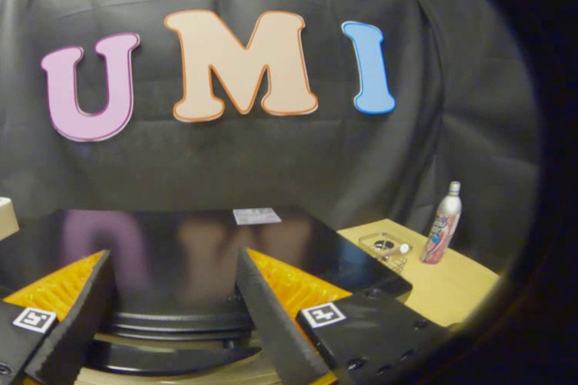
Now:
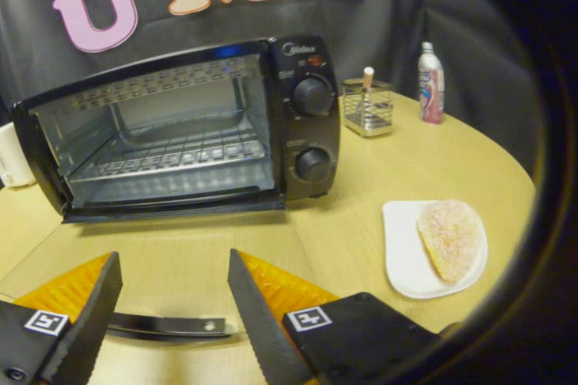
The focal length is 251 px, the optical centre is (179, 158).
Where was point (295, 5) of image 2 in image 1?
[318, 124]
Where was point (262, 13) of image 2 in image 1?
[278, 131]
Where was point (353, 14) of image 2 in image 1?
[374, 135]
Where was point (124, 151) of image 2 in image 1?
hidden
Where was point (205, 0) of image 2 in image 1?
[219, 106]
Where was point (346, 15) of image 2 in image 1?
[367, 137]
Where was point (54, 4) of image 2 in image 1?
[43, 63]
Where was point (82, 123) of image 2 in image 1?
hidden
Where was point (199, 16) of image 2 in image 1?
[206, 126]
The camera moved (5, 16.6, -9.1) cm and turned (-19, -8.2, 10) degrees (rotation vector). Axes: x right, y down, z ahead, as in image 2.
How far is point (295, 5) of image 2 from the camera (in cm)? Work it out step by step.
In image 1: (318, 124)
Lens distortion: too large to triangulate
Depth ≈ 50.3 cm
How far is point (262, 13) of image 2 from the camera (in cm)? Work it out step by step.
In image 1: (278, 131)
Lens distortion: too large to triangulate
Depth ≈ 53.6 cm
